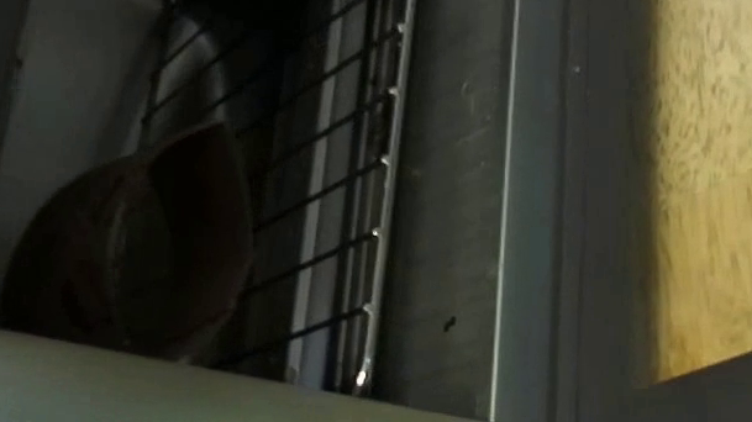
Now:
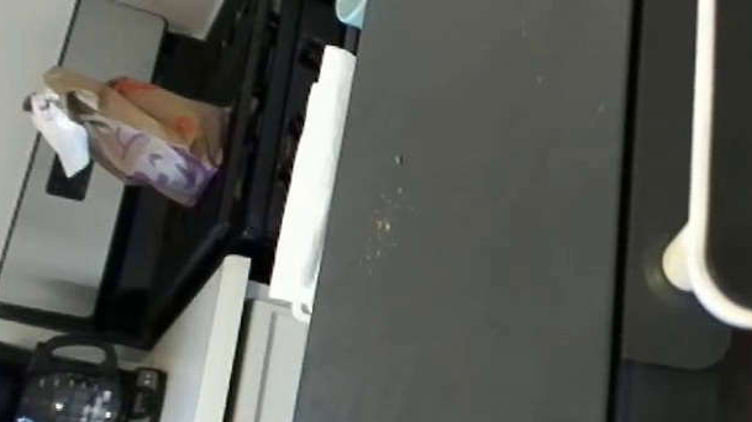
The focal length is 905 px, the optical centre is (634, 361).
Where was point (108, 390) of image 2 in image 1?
out of view
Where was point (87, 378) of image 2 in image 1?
out of view
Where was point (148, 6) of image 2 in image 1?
out of view
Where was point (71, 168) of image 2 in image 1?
out of view
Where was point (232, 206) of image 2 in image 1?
out of view
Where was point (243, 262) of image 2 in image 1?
out of view
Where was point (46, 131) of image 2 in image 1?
out of view
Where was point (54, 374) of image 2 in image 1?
out of view
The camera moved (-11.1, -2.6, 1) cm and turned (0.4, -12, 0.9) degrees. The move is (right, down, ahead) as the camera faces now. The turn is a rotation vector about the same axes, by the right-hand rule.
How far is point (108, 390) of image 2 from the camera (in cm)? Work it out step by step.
Match in image 1: out of view, so can't triangulate
Depth: about 160.5 cm
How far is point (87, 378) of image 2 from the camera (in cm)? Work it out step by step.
Match in image 1: out of view, so can't triangulate
Depth: about 160.0 cm
